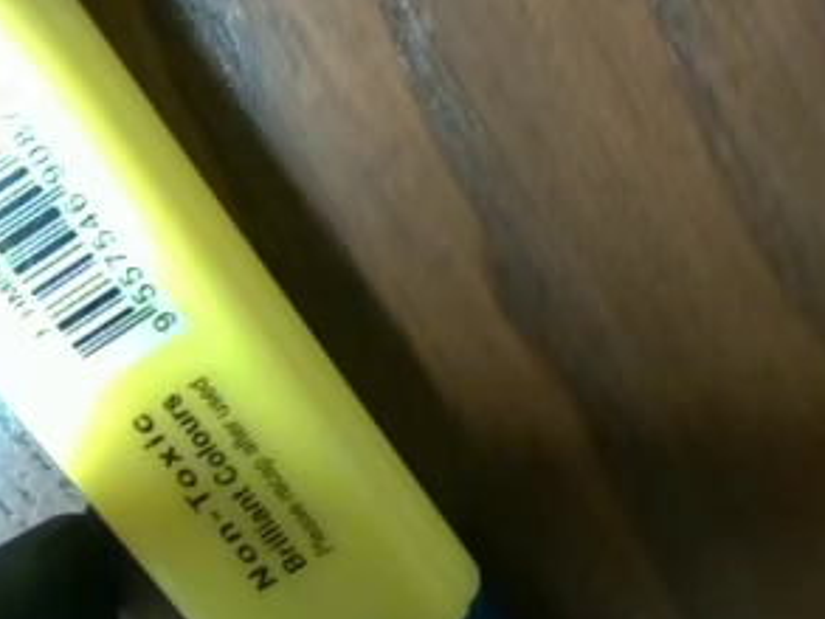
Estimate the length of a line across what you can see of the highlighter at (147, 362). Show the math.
Actual span ≈ 2.4 cm
Edge pixels: (38, 440), (268, 277)
Span in pixels = √((268 - 38)² + (440 - 277)²) = 282 px
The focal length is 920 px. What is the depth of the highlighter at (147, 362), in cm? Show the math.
Depth = focal length × actual span / span in pixels = 920 × 2.4 / 282 = 7.8 cm
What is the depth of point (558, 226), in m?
0.09
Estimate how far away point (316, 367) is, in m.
0.08
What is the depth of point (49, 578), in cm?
8.3
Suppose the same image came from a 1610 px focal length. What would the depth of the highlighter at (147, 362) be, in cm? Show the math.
Depth = focal length × actual span / span in pixels = 1610 × 2.4 / 282 = 13.7 cm
